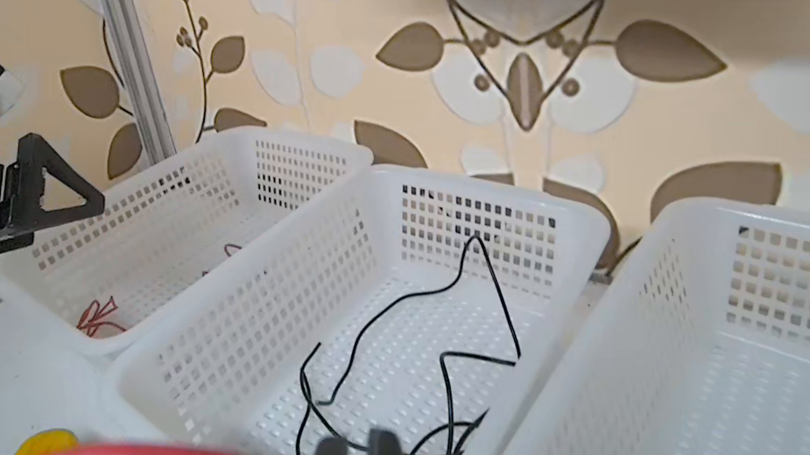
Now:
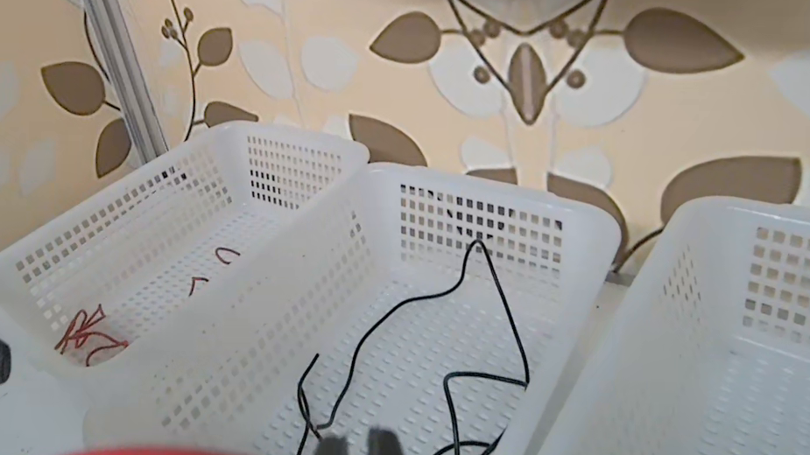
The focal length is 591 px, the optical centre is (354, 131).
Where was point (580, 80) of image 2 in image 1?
[574, 89]
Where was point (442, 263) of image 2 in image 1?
[441, 262]
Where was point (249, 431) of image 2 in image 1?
[252, 411]
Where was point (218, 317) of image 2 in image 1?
[227, 299]
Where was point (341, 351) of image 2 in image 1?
[342, 340]
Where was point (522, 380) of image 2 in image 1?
[515, 369]
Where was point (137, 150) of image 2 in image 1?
[147, 153]
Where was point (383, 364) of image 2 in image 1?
[382, 353]
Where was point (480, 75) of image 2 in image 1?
[480, 83]
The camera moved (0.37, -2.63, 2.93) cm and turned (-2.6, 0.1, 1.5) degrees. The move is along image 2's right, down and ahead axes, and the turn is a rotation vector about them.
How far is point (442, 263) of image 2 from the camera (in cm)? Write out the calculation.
Same point in image 1: (441, 262)
Lens distortion: small, but non-square pixels can throw off triangulation
Estimated depth ≈ 57.6 cm
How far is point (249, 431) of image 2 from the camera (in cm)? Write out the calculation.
Same point in image 1: (252, 411)
Lens distortion: small, but non-square pixels can throw off triangulation
Estimated depth ≈ 47.2 cm
